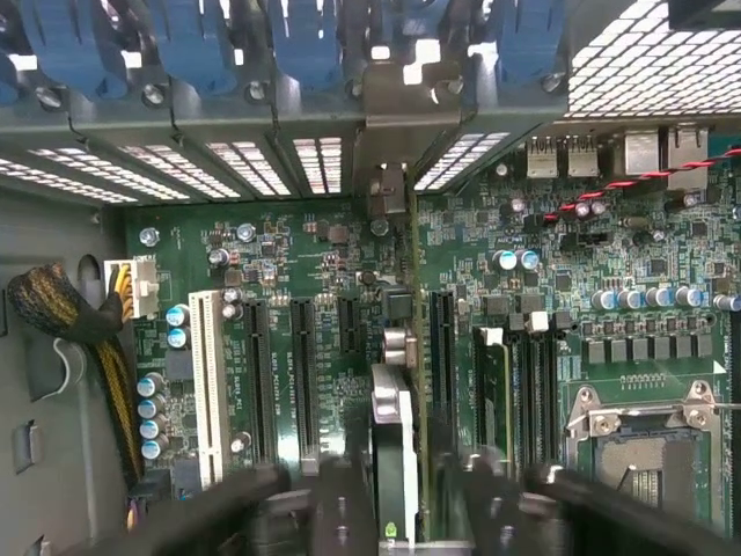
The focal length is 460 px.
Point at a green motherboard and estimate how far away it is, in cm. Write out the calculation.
Location: (593, 394)
Endpoints: (136, 358), (727, 349)
Apparent size = sqrt((727 - 136)^2 + (358 - 349)^2) = 591 px
Actual size ≈ 26.9 cm
Depth = focal length * actual size / apparent size = 460 * 26.9 / 591 = 20.9 cm
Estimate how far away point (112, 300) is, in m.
0.156
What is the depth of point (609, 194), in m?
0.204
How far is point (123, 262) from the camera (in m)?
0.173
